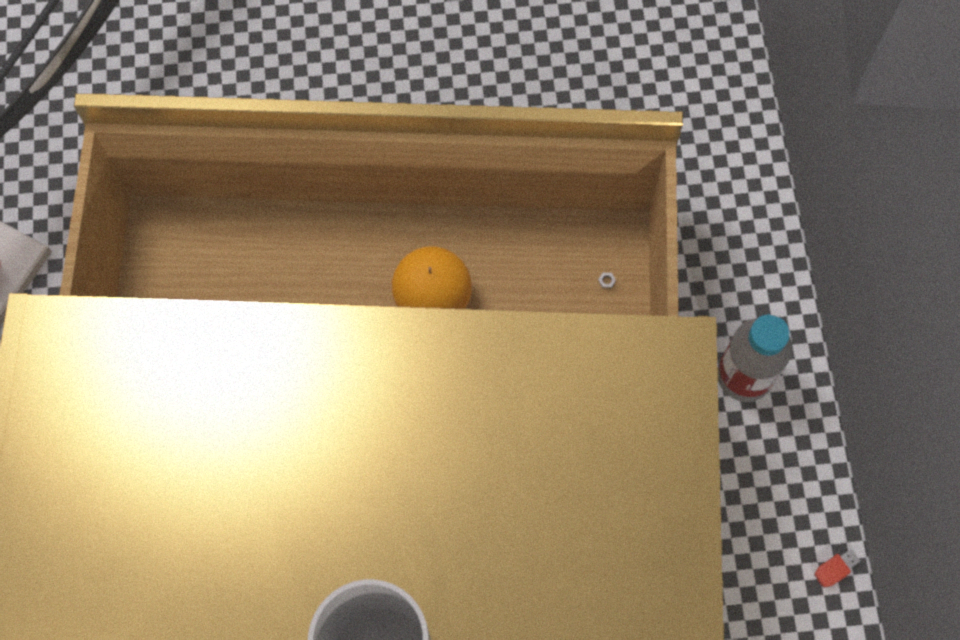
please estimate depth for the bottle at [755, 358]
(in cm) Leave out the unit. 107.7
Estimate the real-world distance between the plug at [836, 568] and the bottle at [755, 358]. (in cm) Leave out the unit. 18.7
Along the optical axis, what's the offset from the surface at [170, 443] to the surface at [400, 49] (cm)? Leave out the unit. 31.5
What's the depth to the plug at [836, 568] (cm)? Leave out the unit. 110.1
What's the distance from my viewpoint to the surface at [561, 143] (cm)? Leave out the unit. 109.1
Is the surface at [488, 529] nearer to the camera than the surface at [359, 193], or the other way round? surface at [488, 529]
what's the real distance the surface at [359, 193] to the surface at [561, 143]
(in cm) Leave out the unit. 20.0
